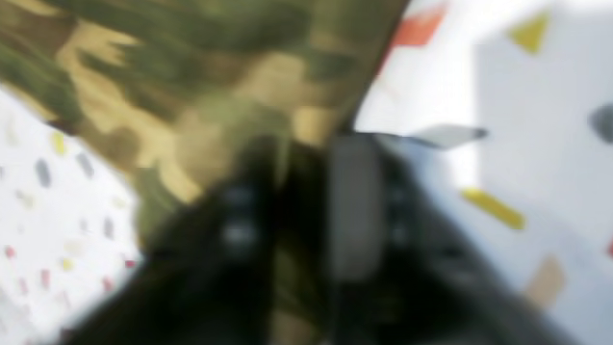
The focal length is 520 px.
the surface at (494, 231) camera range (m): 0.108
farther from viewpoint the surface at (95, 53) vs the shirt at (155, 4): surface at (95, 53)
the surface at (369, 39) depth from viewpoint (m): 0.108
